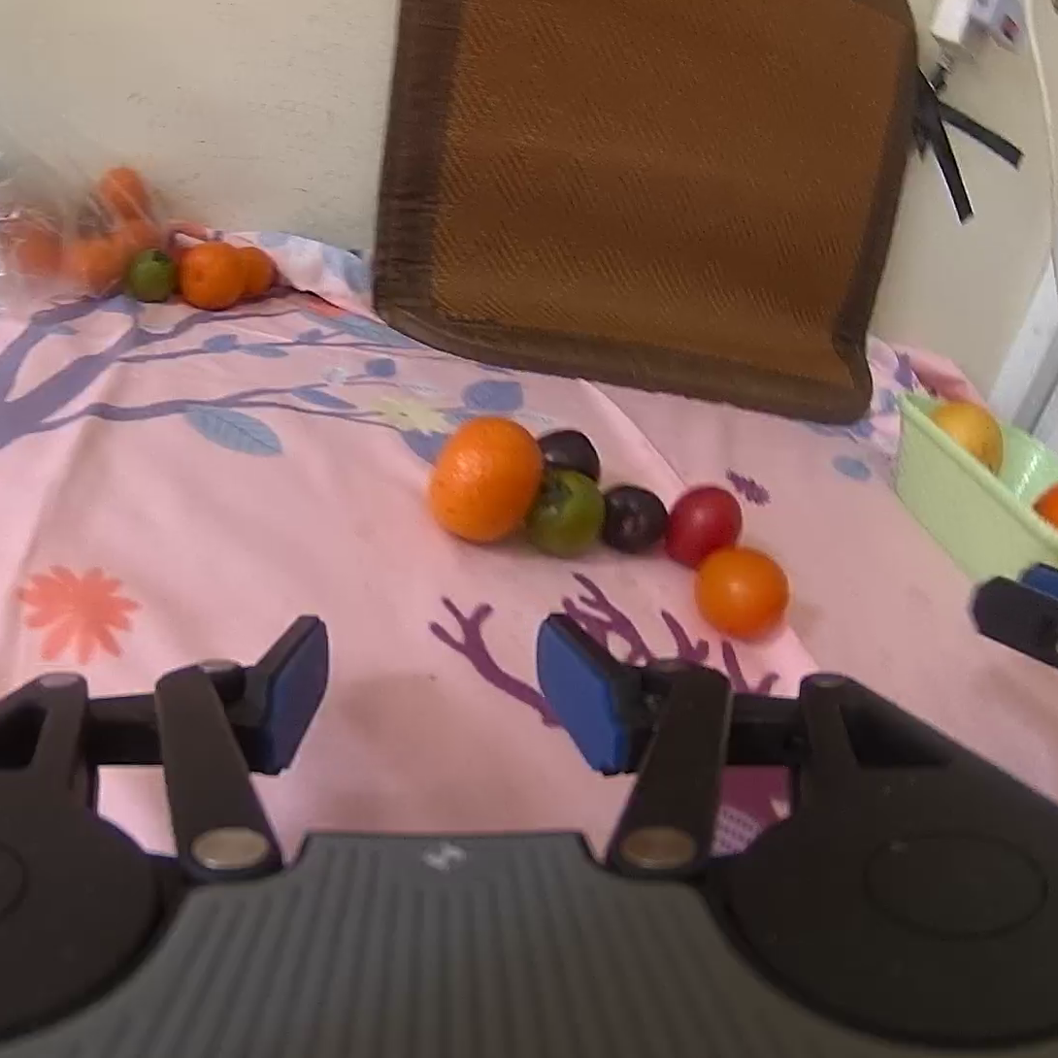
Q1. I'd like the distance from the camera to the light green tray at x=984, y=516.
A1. 290 mm

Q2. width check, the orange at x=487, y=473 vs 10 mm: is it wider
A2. yes

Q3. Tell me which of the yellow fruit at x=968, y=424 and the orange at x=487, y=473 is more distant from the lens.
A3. the yellow fruit

